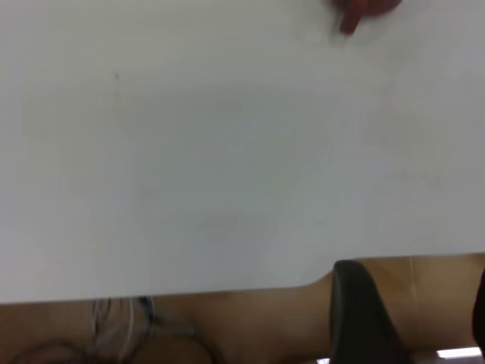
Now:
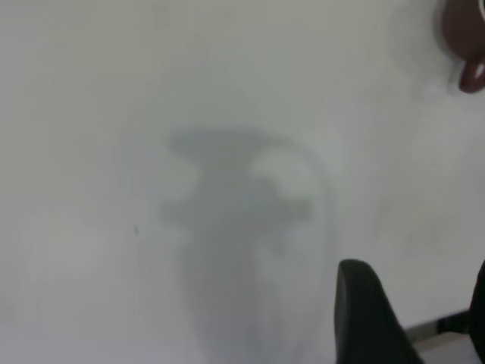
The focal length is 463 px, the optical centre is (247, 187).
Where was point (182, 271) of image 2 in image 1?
[153, 131]
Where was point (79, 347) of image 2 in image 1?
[8, 180]
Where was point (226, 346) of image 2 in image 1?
[173, 225]
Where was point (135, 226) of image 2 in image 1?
[121, 71]
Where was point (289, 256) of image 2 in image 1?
[271, 147]
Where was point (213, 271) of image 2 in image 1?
[186, 139]
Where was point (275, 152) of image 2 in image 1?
[287, 42]
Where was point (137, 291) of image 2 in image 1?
[97, 138]
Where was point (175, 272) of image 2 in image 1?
[145, 129]
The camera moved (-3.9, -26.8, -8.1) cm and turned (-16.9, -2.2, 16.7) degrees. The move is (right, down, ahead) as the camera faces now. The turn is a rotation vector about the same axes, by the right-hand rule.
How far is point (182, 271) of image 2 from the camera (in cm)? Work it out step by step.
Same point in image 1: (153, 131)
Lens distortion: small
Corrected for the turn = (153, 131) rotated by (16.9, 2.2, -16.7) degrees = (131, 16)
Shift in y = 16 - 271 = -255 px
Pixels from centre = 16 - 187 = -171 px
Depth = (focal length · move down - pixels from centre · move ahead) / shift = (463 · (-26.8) - (-171) · (-8.1)) / (-255) = (-12408.4 - 1385.1) / (-255) = -13793.5 / (-255) = 54.1 cm
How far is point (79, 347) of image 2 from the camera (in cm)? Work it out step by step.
Same point in image 1: (8, 180)
Lens distortion: small
Corrected for the turn = (8, 180) rotated by (16.9, 2.2, -16.7) degrees = (12, 111)
Shift in y = 111 - 347 = -236 px
Pixels from centre = 111 - 187 = -76 px
Depth = (focal length · move down - pixels from centre · move ahead) / shift = (463 · (-26.8) - (-76) · (-8.1)) / (-236) = (-12408.4 - 615.6) / (-236) = -13024 / (-236) = 55.2 cm
